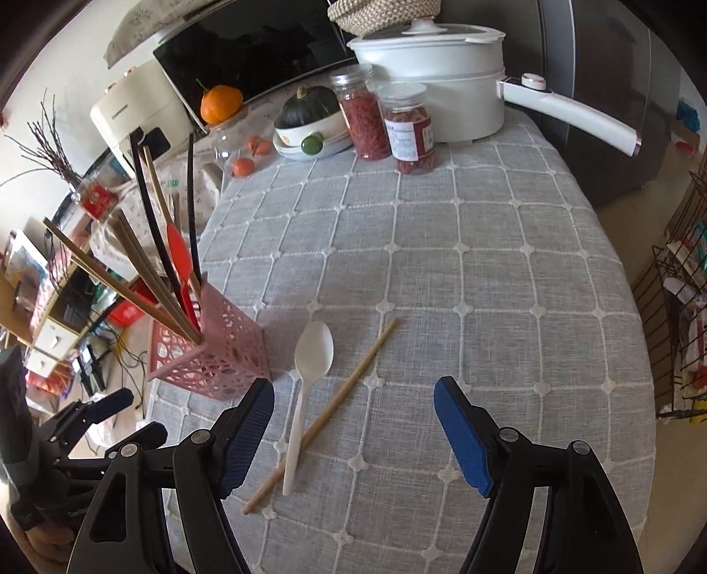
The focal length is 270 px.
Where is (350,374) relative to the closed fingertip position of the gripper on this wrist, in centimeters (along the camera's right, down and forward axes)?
(-0.6, 1.9, 10.4)

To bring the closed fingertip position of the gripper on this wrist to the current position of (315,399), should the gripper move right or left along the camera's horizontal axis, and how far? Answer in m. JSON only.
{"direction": "left", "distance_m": 0.037}

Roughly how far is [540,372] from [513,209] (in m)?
0.19

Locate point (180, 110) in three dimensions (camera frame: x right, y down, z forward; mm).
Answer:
(-416, -478, 414)

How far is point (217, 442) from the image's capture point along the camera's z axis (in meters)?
0.07

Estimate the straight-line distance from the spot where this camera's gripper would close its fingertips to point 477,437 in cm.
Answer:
6.7

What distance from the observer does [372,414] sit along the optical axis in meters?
0.21

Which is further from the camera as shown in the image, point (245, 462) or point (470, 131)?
point (470, 131)

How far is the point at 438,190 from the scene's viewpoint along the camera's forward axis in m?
0.30

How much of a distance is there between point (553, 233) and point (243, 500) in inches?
16.60

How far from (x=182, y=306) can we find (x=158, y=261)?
0.61 metres

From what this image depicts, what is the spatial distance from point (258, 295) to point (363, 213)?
0.521 feet

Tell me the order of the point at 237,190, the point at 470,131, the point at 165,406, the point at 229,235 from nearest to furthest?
the point at 165,406
the point at 470,131
the point at 229,235
the point at 237,190

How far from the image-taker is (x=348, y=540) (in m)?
0.16

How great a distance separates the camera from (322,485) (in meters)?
0.19

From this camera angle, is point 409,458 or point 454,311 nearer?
point 409,458

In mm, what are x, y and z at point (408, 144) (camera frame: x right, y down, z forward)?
(64, -202, 283)

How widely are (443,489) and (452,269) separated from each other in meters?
0.20

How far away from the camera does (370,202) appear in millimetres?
322

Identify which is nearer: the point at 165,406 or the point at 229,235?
the point at 165,406

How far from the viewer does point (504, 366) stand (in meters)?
0.20

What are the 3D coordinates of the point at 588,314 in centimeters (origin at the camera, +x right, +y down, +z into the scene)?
(21.7, 0.3, 18.5)

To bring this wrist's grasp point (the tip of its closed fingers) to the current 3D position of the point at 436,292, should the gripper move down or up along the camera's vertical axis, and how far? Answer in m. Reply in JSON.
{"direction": "up", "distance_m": 0.053}

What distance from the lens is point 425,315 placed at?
0.24 m

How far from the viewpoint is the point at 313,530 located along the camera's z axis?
17.4cm

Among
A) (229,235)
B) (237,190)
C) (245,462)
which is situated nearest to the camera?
(245,462)

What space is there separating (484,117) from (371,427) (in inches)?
16.16
